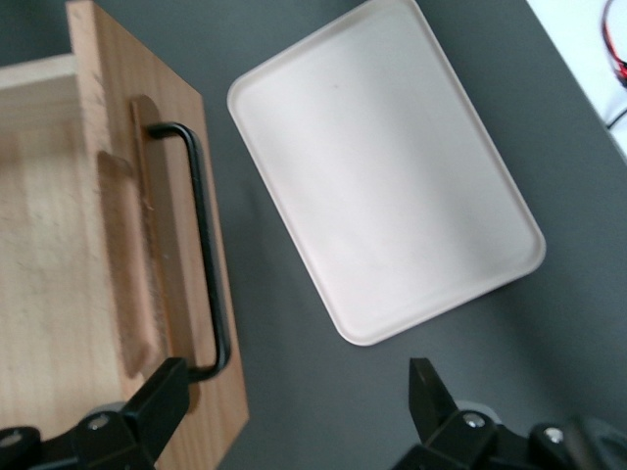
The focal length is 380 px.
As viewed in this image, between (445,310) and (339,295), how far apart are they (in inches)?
5.24

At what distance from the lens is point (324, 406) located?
491 millimetres

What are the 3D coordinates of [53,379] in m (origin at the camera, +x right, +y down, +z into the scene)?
(-0.223, 0.121, 0.315)

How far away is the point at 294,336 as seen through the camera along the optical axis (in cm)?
49.6

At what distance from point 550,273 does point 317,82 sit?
1.230ft

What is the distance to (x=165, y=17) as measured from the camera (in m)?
0.521

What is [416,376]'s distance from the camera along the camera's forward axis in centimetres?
12.3

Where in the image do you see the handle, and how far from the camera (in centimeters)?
(213, 282), 23.0 centimeters

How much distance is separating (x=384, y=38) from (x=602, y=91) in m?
0.270

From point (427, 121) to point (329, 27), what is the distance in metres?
0.178

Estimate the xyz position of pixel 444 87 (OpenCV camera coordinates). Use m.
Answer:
(0.158, -0.185, 0.470)

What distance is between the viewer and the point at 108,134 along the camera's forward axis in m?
0.205

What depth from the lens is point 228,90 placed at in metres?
0.508

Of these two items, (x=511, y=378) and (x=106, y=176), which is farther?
(x=511, y=378)

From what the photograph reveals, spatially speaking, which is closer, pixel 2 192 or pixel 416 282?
pixel 2 192

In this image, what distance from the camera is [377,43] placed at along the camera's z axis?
1.576 feet

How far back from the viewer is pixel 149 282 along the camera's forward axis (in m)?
0.221

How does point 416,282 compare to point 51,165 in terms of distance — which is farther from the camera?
point 416,282
